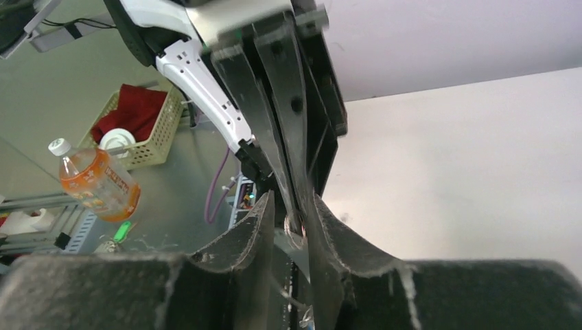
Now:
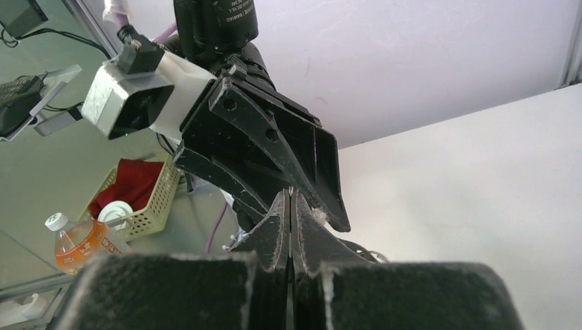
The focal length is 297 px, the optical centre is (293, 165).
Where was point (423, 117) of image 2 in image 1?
[442, 77]
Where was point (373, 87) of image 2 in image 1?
[396, 38]
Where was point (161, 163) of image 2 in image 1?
[164, 93]
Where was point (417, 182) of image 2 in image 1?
[423, 147]
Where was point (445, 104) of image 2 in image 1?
[468, 66]
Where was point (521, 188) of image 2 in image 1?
[525, 167]
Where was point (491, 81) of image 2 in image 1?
[523, 47]
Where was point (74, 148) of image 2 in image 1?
[73, 65]
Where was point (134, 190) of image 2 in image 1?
[137, 118]
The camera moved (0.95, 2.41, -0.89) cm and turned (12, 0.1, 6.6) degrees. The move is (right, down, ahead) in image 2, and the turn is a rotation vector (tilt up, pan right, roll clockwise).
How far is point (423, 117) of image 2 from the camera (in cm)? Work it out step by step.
In image 1: (442, 77)
Lens distortion: small
Without the rotation = (442, 77) rotated by (-12, -0.1, -6.6) degrees = (428, 126)
Disparity in y = 126 - 117 = 9 px, too small to triangulate
Depth by eye ≈ 79.4 cm
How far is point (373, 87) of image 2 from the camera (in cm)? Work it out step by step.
In image 1: (396, 38)
Lens distortion: small
Without the rotation = (396, 38) rotated by (-12, -0.1, -6.6) degrees = (378, 96)
Disparity in y = 96 - 87 = 9 px, too small to triangulate
Depth by eye ≈ 74.1 cm
